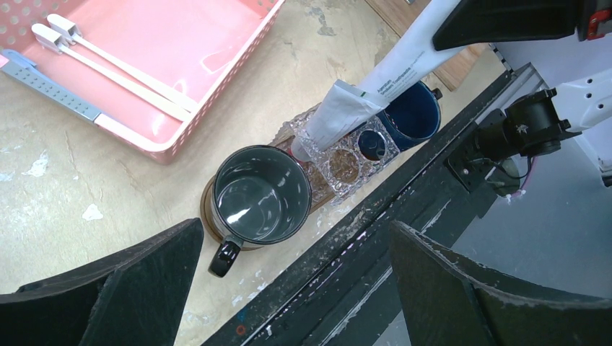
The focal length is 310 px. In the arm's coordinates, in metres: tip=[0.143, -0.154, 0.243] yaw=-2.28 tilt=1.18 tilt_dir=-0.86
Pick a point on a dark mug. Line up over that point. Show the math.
Dark mug: pixel (260, 196)
Where the gripper would land: (248, 247)
Error right in the image ≈ 0.022 m
Error up in the image ≈ 0.064 m
Image right, in the arm's axes = (cos(yaw), sin(yaw)) = (cos(-2.28), sin(-2.28)) = (-0.651, -0.759)
Image up, in the arm's axes = (-sin(yaw), cos(yaw)) = (0.759, -0.651)
Move = error right · image right + error up · image up = 0.022 · (-0.651, -0.759) + 0.064 · (0.759, -0.651) = (0.034, -0.058) m
New position = tip + move = (0.143, -0.154) + (0.034, -0.058) = (0.177, -0.212) m
Distance to move = √(0.034² + (-0.058)²) = 0.067 m
Lined up before moving (within 0.02 m)? 0.067 ≥ 0.02, so no
